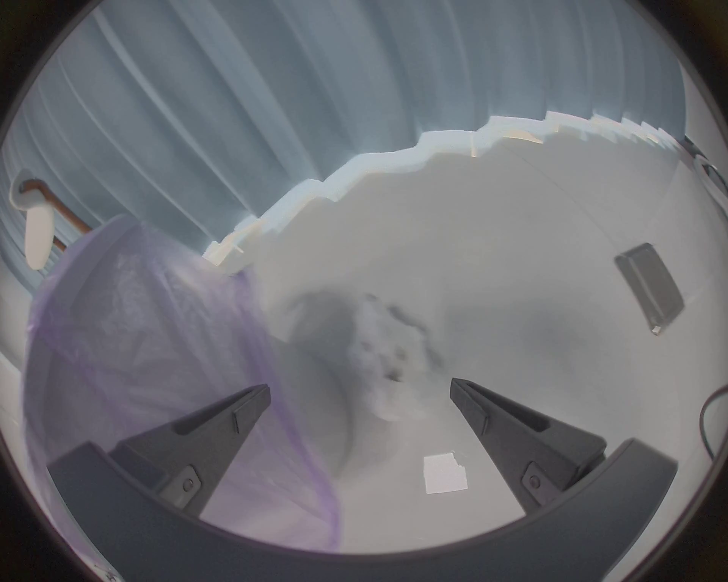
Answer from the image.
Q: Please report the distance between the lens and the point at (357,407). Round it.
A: The depth is 8 inches.
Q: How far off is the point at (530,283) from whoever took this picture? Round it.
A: The depth is 7 inches.
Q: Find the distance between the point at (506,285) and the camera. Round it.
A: 8 inches from the camera.
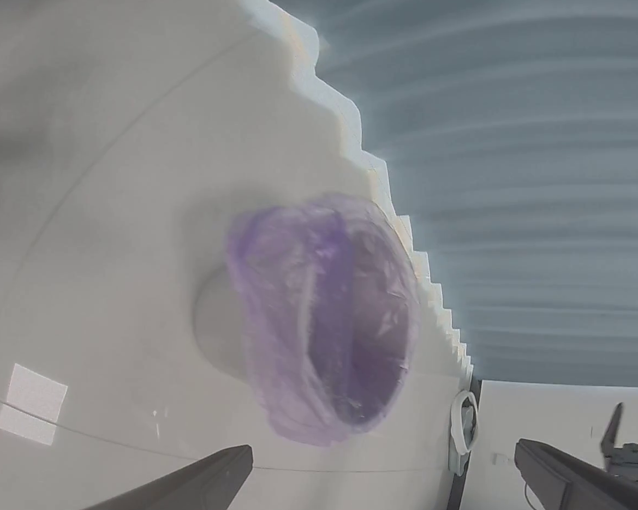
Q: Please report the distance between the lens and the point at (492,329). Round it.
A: The depth is 46 inches.
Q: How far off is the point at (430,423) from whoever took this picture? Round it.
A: The depth is 43 inches.
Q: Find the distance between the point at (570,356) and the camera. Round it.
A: 41 inches from the camera.
